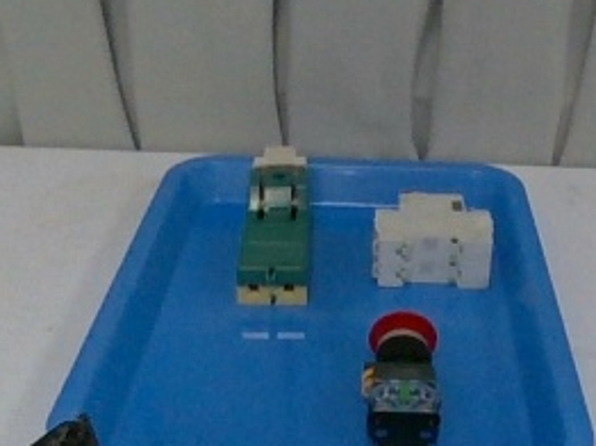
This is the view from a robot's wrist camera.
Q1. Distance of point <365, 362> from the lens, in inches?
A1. 18.9 inches.

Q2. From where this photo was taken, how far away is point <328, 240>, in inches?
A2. 25.3 inches.

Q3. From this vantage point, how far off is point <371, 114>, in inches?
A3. 28.6 inches.

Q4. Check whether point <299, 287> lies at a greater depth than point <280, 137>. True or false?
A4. False.

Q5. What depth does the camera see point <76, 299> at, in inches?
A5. 23.3 inches.

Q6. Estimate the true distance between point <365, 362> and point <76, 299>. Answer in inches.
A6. 8.3 inches.

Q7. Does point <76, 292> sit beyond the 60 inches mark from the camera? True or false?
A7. False.

